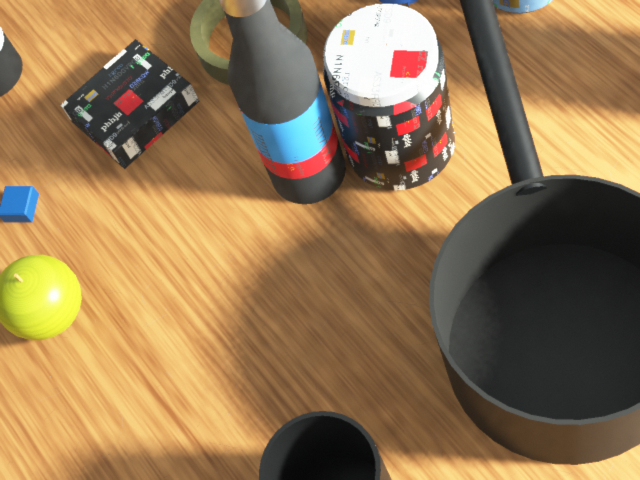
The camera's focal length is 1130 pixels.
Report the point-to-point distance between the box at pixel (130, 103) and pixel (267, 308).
212 millimeters
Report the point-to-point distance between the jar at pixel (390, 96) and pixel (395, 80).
12 millimeters
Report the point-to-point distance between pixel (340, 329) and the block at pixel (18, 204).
285 millimeters
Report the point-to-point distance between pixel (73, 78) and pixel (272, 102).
289 millimeters
